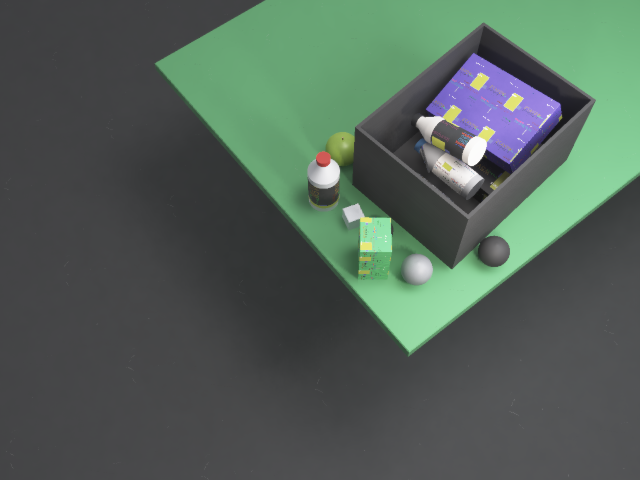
Operator: Pick the farther one: the bottle near column 451, row 170 or the spot at column 6, row 268.
Options: the spot at column 6, row 268 | the bottle near column 451, row 170
Robot: the spot at column 6, row 268
Operator: Is the spot at column 587, row 109 out past 200 cm from the camera?
Options: Yes | No
Robot: No
Operator: Looking at this photo, is the box near column 374, row 248 farther from the camera than the spot at column 269, row 360?
Options: No | Yes
Robot: No
Operator: What is the Euclidean distance between the ball near column 416, row 269 and the spot at column 6, row 268?
Options: 245 cm | 82 cm | 141 cm
Robot: 141 cm
Operator: Straight-line distance, the spot at column 269, row 360 to the bottle near column 451, row 170?
Options: 64 cm | 91 cm | 45 cm | 31 cm
Robot: 91 cm
Operator: Tell me whether the ball near column 416, row 269 is closer to the camera than the spot at column 426, row 36.
Options: No | Yes
Robot: Yes
